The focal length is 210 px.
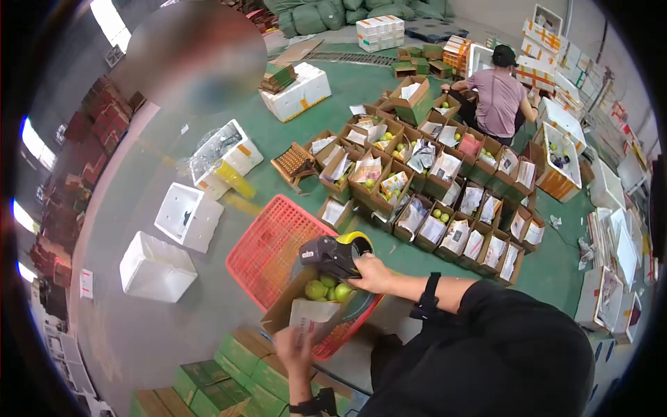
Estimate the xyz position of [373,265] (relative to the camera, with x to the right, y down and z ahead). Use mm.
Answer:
(67, 116, 433)

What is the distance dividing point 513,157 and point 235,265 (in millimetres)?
1648

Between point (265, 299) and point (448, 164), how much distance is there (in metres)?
1.11

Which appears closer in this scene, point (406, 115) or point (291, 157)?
point (406, 115)

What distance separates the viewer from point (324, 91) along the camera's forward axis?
199.4 cm

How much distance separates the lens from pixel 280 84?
1.62 meters

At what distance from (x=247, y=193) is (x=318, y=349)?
53.42 inches

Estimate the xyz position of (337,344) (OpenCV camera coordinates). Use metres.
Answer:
(-0.013, 0.448, 0.607)

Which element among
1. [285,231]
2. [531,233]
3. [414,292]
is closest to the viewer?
[414,292]

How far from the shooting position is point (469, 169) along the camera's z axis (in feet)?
3.72

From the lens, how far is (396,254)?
4.549 feet

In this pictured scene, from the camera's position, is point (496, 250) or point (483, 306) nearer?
point (483, 306)

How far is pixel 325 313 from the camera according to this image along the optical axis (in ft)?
1.69

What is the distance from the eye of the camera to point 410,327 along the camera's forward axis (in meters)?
0.92

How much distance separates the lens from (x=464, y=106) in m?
1.42

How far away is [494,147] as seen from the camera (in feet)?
3.36

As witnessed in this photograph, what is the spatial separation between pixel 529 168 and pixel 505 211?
407mm

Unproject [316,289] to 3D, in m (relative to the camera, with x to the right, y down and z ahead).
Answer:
(-0.069, 0.219, 0.553)

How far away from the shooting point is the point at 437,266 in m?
1.27

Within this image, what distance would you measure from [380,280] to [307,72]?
218.6 centimetres

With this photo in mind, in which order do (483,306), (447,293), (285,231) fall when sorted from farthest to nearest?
(285,231) → (447,293) → (483,306)

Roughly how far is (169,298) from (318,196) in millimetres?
1702

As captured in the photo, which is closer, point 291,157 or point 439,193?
point 439,193
